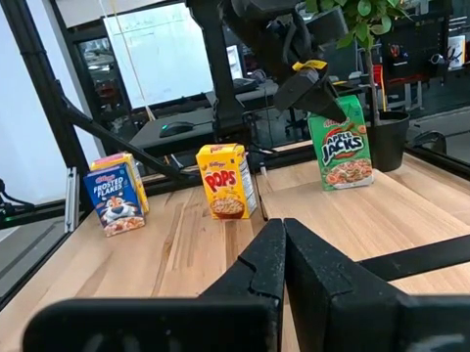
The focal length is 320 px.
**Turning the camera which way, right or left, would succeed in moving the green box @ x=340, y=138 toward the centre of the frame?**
right

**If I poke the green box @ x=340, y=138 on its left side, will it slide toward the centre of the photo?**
no

